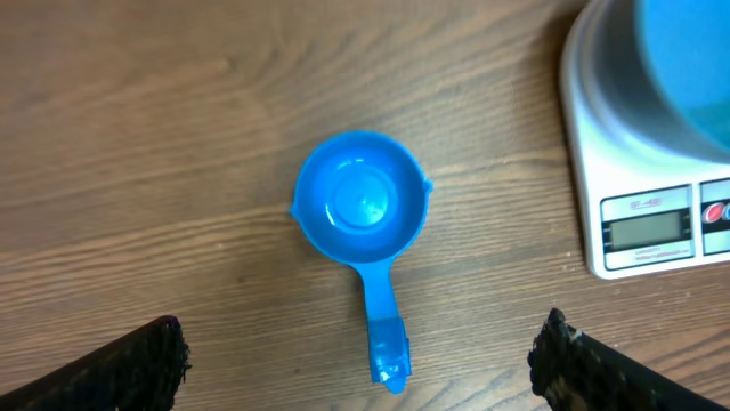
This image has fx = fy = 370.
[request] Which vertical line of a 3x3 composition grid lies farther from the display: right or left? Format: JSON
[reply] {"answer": "left"}
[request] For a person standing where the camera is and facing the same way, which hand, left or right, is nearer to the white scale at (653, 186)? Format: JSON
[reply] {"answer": "right"}
